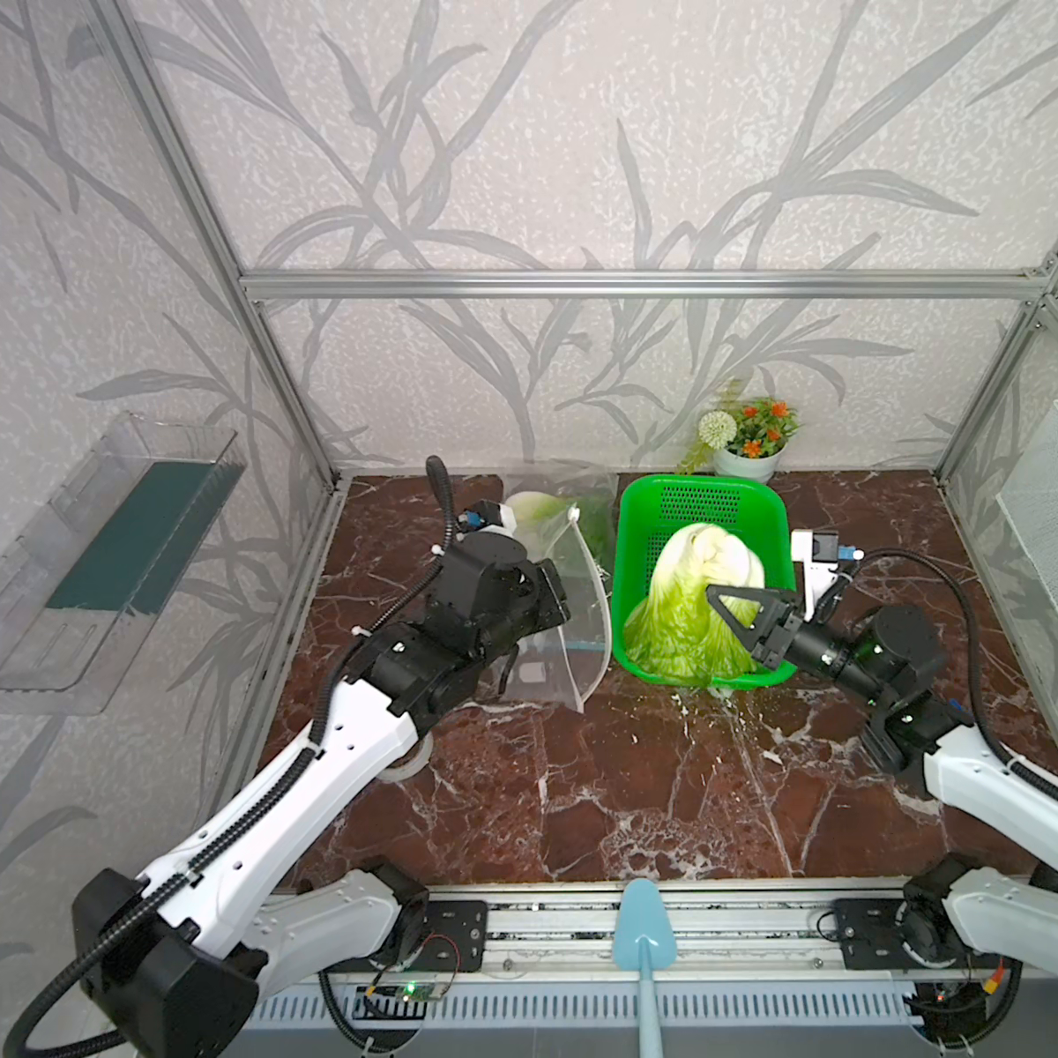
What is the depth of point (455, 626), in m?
0.544
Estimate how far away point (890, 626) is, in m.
0.586
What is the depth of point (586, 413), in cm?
117.1
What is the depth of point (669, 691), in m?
0.950
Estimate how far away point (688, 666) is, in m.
0.690
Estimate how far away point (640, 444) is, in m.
1.232
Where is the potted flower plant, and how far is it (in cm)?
(747, 442), 110.2 cm
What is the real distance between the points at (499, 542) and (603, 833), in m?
0.463
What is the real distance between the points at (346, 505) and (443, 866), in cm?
66.2
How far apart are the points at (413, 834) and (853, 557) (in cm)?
63.7
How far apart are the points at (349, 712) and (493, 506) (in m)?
0.260
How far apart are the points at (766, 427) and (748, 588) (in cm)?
47.0
